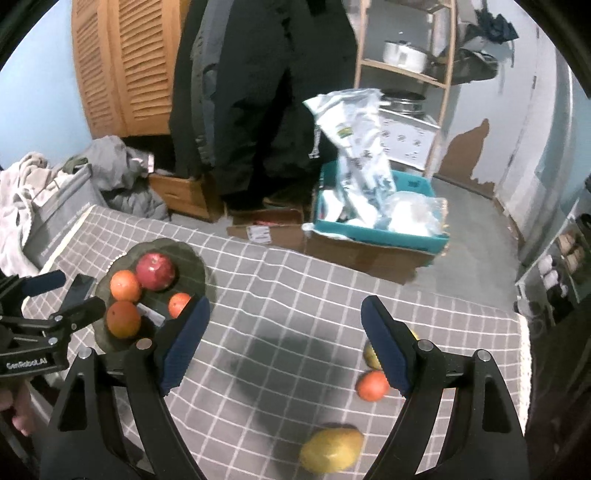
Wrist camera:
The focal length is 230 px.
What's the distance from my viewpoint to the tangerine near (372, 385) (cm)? 23.8 cm.
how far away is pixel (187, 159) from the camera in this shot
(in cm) 63.2 cm.
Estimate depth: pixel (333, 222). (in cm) 50.2 cm.
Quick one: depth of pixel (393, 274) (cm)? 59.3 cm.
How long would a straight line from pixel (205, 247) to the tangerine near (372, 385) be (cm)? 36.5 cm.
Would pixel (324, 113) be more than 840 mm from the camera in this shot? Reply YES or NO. NO.
